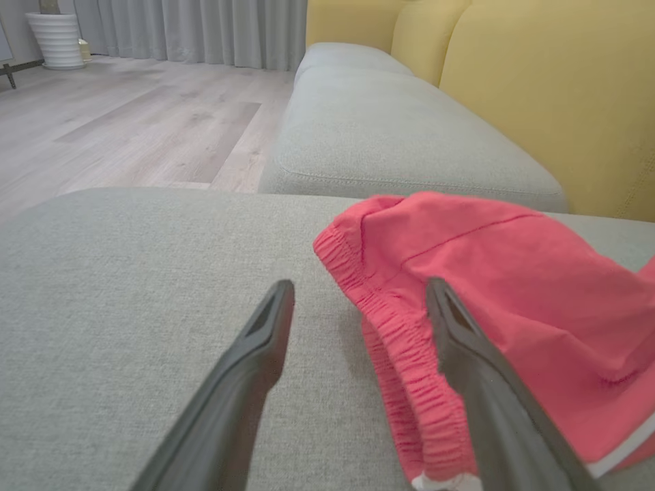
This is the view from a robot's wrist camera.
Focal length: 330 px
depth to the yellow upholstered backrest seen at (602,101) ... 56 centimetres
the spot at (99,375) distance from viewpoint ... 19 centimetres
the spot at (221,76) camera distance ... 289 centimetres
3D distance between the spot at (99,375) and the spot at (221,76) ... 317 centimetres
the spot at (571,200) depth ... 62 centimetres
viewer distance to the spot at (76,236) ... 30 centimetres
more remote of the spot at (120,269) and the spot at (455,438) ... the spot at (120,269)
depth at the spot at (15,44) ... 244 centimetres
